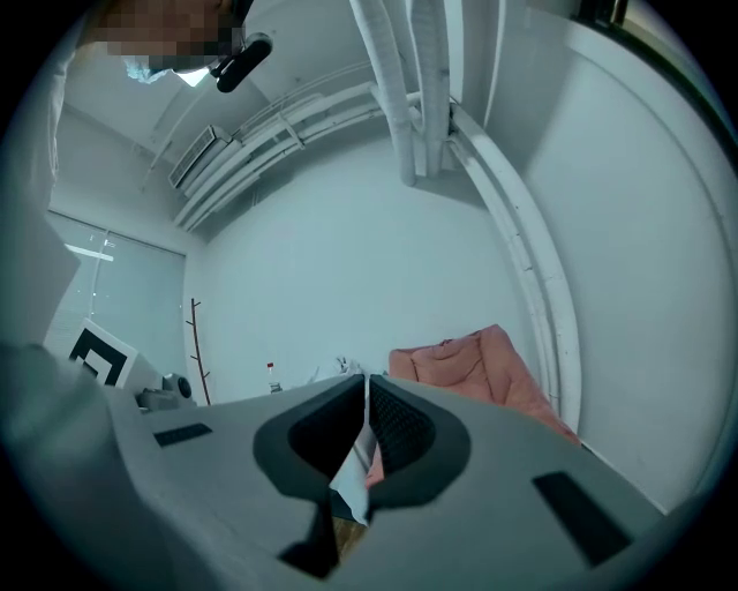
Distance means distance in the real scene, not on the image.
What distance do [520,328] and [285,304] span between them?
164.8 cm

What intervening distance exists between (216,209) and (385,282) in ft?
7.462

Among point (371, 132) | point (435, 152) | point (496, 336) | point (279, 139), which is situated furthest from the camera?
point (371, 132)

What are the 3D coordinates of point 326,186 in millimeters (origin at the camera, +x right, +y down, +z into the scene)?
(-376, -942, 1396)

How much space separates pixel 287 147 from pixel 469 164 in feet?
5.034

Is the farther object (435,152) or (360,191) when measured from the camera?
(360,191)

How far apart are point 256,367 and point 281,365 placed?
0.330m

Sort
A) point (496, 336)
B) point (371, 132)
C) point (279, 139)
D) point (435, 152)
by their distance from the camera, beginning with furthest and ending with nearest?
point (371, 132)
point (279, 139)
point (435, 152)
point (496, 336)

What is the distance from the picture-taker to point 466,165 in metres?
0.760

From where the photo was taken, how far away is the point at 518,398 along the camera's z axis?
458mm

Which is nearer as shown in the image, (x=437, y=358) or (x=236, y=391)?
(x=437, y=358)

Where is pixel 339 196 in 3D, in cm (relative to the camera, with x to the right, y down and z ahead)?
(-24.5, -79.1, 133.5)

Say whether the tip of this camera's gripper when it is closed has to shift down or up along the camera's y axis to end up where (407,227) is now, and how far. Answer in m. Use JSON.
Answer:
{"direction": "up", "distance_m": 0.488}

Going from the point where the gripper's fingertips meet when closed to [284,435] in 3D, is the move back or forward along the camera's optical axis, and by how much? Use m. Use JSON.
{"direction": "back", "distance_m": 0.059}

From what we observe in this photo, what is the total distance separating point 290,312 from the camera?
4.231ft

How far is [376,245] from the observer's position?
1174 millimetres

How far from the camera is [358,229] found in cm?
123.4

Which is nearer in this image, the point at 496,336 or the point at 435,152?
the point at 496,336

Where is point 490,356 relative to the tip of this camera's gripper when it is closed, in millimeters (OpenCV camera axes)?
(580, 250, 590)

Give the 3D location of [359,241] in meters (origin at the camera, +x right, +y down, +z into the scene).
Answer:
(-0.070, -0.357, 1.215)

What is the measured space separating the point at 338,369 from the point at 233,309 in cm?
138.4

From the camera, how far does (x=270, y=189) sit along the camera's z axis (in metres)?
1.648

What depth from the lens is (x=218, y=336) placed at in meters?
1.558

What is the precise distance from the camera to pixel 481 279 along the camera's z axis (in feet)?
3.115

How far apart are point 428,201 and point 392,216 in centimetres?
27.9

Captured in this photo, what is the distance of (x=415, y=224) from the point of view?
1120 millimetres

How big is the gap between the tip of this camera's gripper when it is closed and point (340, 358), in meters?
0.981
